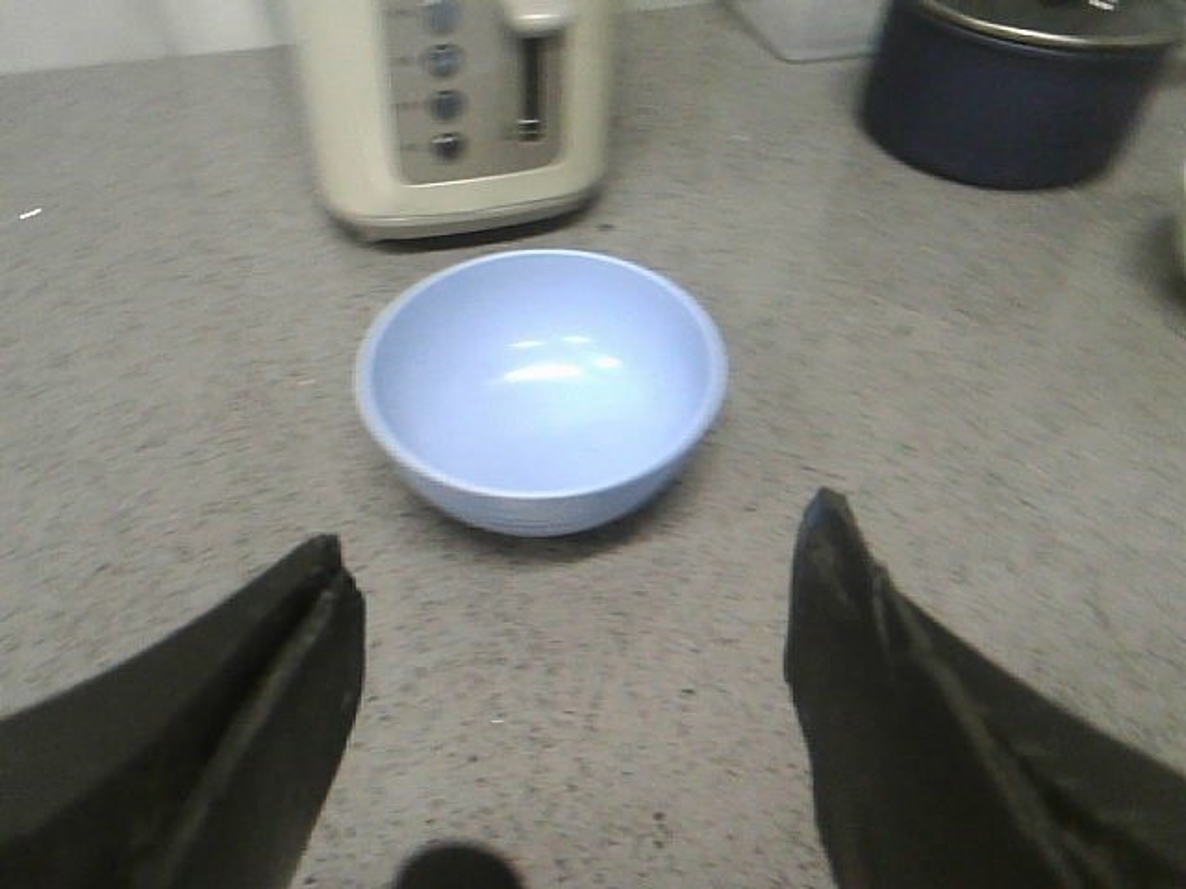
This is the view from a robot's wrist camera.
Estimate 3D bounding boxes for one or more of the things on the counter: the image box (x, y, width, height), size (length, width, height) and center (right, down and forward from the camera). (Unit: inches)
- light blue bowl: [354, 250, 372, 285]; [5.2, 5.2, 2.2]; [-0.8, -0.5, 14.2] in

